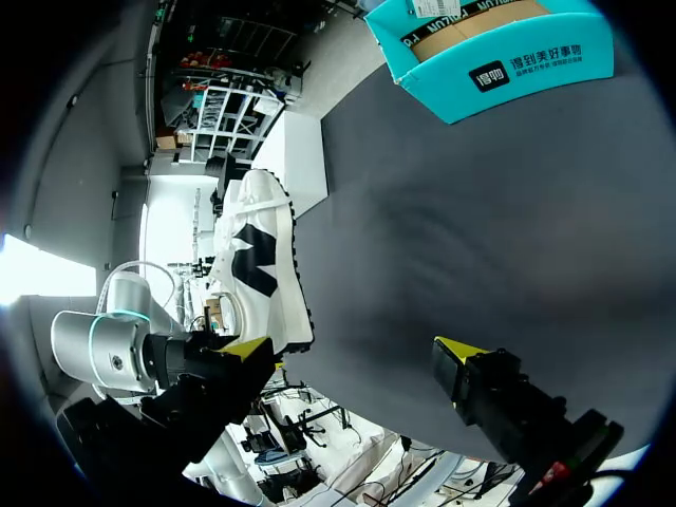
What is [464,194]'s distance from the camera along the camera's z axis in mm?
328

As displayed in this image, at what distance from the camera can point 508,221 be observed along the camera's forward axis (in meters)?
0.274

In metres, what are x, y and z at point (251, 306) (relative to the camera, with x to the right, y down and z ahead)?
(-0.121, 0.056, 0.240)

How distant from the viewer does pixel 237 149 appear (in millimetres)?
4049

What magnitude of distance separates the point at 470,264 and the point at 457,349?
0.925ft

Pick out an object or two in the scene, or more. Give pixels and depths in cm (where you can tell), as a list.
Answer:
- shoe (259, 264): 25.8 cm
- teal shoebox (496, 53)

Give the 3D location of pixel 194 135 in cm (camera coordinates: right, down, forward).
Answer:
(-296.0, -231.2, 284.4)

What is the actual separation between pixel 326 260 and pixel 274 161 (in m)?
0.358

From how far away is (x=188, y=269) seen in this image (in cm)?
135.1

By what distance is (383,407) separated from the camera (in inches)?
19.00

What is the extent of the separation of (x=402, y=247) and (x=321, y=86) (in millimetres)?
2728

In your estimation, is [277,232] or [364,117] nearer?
[277,232]

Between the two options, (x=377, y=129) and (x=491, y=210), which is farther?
(x=377, y=129)

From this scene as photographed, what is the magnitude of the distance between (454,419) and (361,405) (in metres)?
0.303

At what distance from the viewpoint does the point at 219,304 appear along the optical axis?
3782 millimetres

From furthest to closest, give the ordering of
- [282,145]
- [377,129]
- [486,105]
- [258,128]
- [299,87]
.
[258,128], [299,87], [282,145], [377,129], [486,105]

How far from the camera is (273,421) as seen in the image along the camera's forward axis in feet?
4.944

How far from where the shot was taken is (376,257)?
49.5cm
